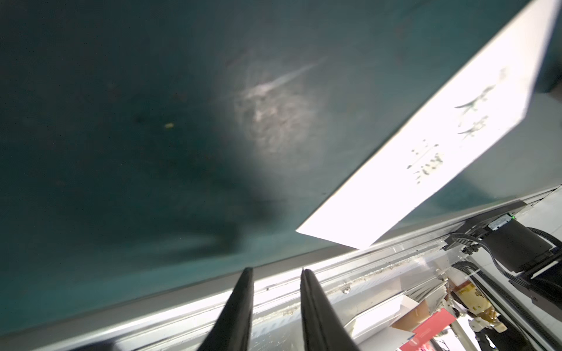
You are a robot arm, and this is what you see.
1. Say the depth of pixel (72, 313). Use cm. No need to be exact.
9 cm
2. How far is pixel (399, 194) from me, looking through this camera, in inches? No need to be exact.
5 in
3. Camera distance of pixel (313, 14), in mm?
47 mm
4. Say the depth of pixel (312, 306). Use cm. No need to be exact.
7 cm
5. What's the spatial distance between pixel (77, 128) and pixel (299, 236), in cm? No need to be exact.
11 cm
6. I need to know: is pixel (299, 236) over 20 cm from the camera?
no
